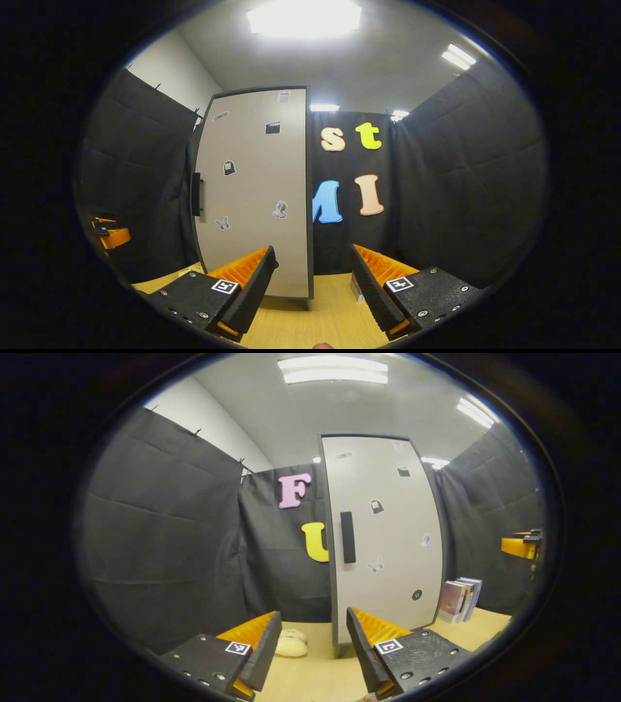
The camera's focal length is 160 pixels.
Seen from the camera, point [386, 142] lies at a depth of 113 cm.
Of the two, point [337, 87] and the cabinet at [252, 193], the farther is point [337, 87].
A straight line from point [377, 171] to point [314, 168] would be 46 cm long.
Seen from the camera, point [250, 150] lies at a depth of 40 cm.
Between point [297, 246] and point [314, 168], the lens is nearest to point [297, 246].
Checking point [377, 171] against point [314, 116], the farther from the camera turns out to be point [314, 116].
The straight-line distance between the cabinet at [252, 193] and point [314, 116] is 110 cm.
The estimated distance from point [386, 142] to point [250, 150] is 110 cm.
